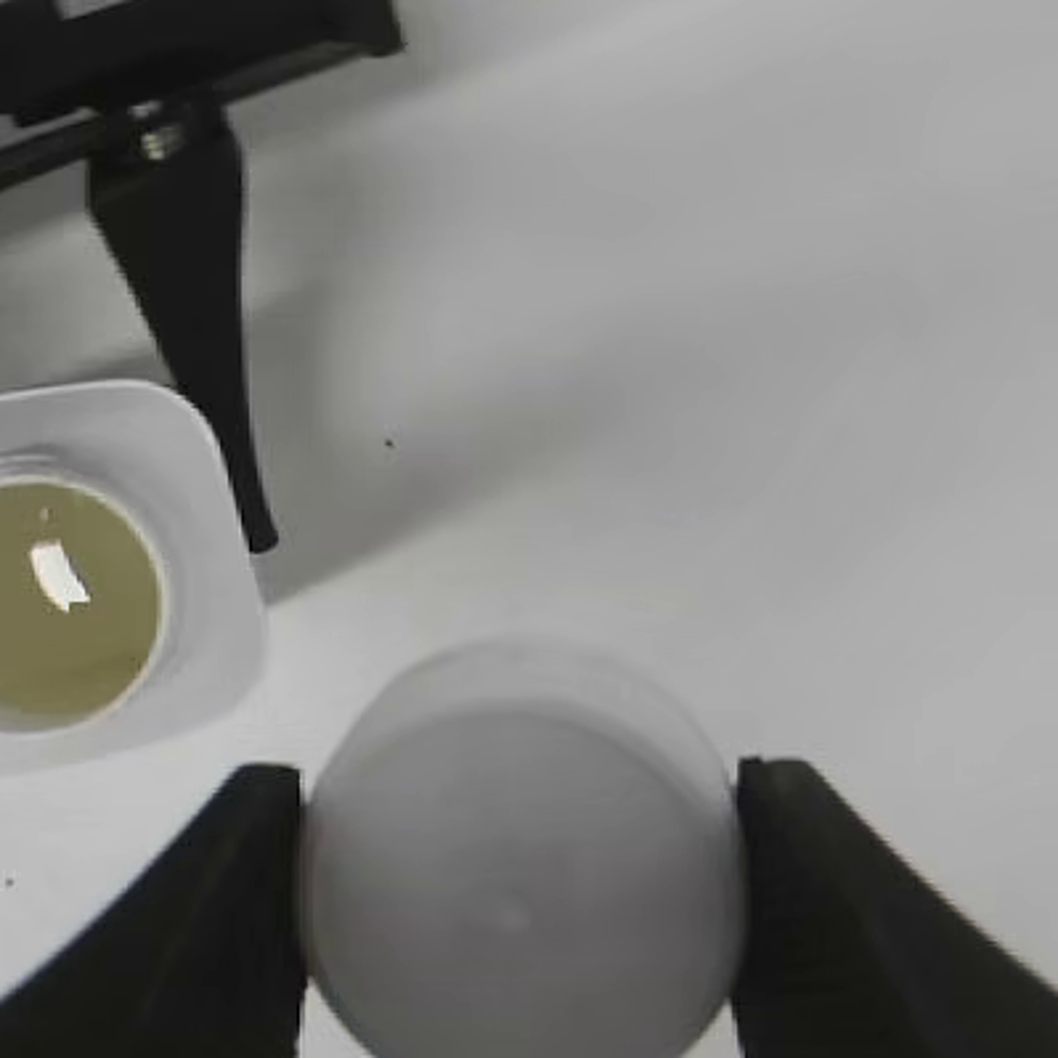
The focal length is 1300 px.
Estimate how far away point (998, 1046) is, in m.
0.07
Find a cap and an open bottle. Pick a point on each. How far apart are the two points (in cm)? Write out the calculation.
Cap: at (523, 910), depth: about 10.1 cm
Open bottle: at (41, 568), depth: about 16.6 cm
Gap across the image: about 6.8 cm
Depth gap = 16.6 - 10.1 = 6.5 cm
Total distance = sqrt(gap across the image^2 + depth gap^2) = sqrt(6.8^2 + 6.5^2) = 9.4 cm
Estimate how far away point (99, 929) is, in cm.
8.9
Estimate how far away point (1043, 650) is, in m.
0.33
